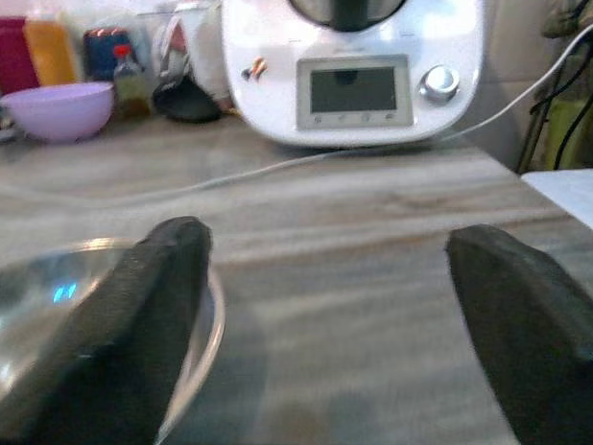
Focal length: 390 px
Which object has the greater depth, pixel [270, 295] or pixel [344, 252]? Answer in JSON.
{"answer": "pixel [344, 252]"}
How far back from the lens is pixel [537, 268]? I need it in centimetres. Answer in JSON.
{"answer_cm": 7.1}
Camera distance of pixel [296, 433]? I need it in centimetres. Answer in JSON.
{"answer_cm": 14.9}
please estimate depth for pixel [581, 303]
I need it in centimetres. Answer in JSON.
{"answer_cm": 6.3}
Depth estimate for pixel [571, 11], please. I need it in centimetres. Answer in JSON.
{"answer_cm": 56.1}
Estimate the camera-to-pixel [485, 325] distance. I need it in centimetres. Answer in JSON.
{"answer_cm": 8.4}
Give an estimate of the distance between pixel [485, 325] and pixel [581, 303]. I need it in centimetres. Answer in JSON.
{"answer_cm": 2.4}
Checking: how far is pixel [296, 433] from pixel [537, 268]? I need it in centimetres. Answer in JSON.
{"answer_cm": 11.5}
